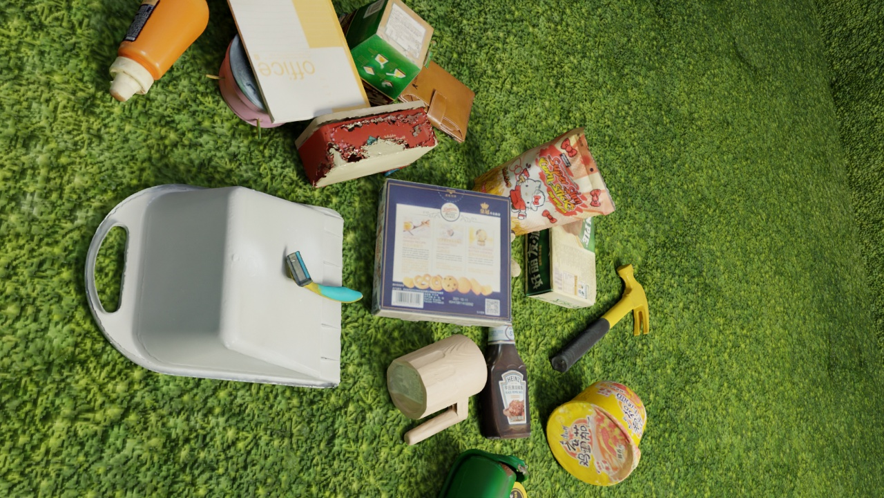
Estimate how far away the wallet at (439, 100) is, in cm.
96.6
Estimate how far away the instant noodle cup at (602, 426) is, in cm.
98.0
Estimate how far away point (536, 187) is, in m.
0.901
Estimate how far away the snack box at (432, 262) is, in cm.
85.2
